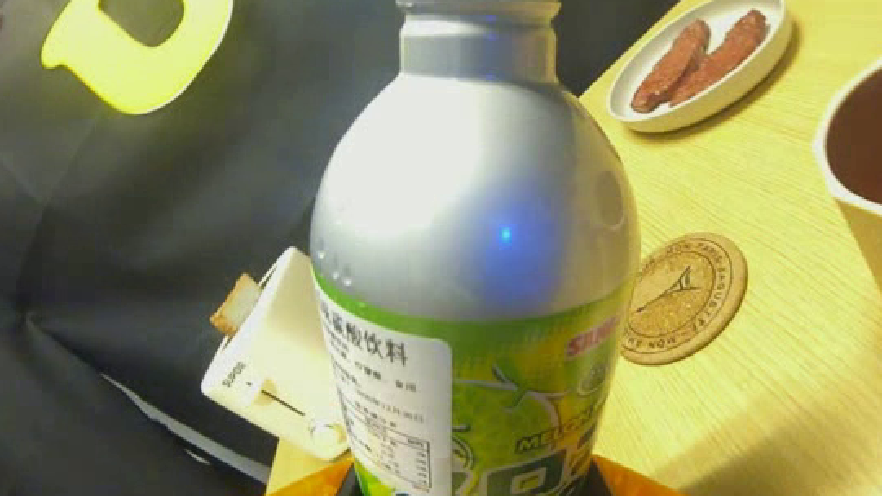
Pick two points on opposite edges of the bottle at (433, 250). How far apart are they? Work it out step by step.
Physical span ≈ 5.6 cm
Opposite edges: (312, 226), (630, 289)
Span in the image = √((630 - 312)² + (289 - 226)²) = 324 px
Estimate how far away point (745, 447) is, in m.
0.20
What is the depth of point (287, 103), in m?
0.67
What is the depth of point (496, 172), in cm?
7.8
